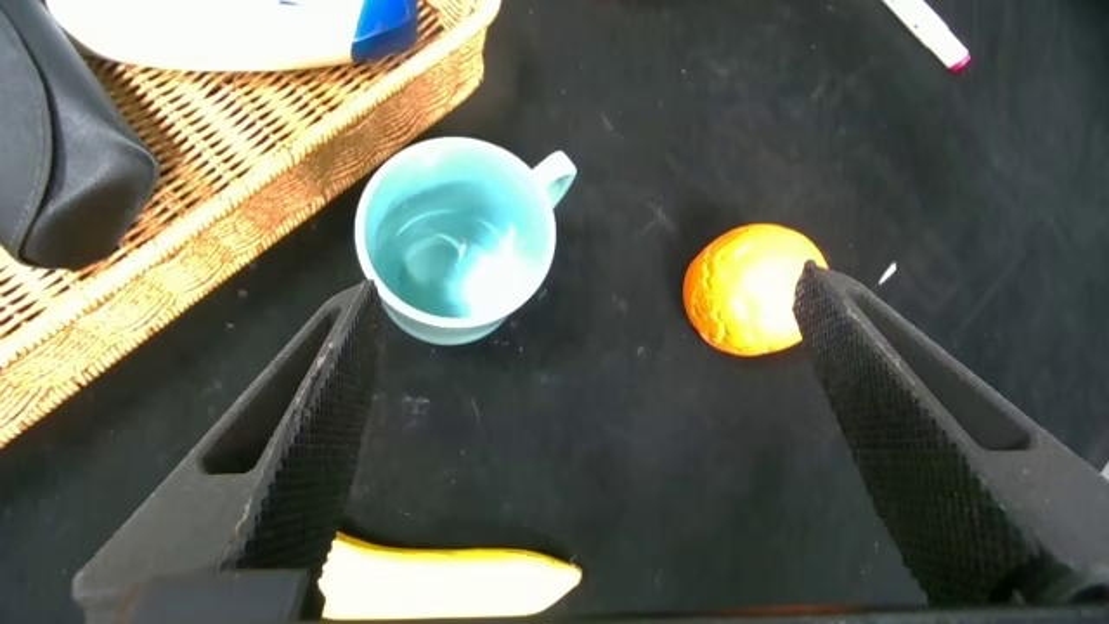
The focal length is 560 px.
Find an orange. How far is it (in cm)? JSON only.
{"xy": [747, 290], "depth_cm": 28.2}
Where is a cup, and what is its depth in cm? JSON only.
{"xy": [454, 238], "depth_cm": 30.9}
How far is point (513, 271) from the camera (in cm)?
28.6
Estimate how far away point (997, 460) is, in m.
0.072
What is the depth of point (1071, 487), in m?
0.068
